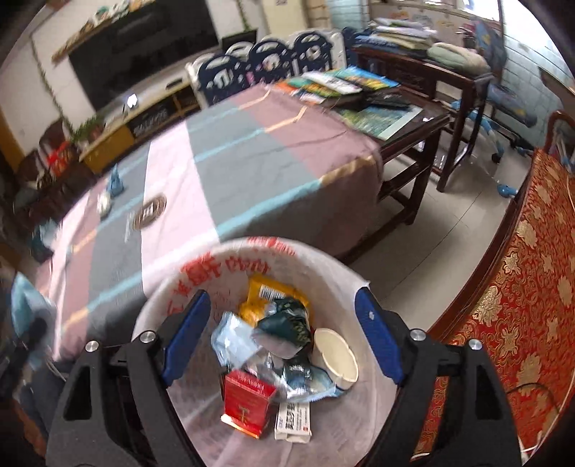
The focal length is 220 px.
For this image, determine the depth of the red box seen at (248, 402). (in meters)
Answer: Approximately 0.193 m.
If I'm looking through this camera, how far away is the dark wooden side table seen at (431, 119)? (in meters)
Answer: Approximately 0.365 m.
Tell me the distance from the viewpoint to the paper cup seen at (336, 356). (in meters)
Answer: Approximately 0.230 m.
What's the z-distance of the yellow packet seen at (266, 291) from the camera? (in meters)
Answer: Approximately 0.274 m.
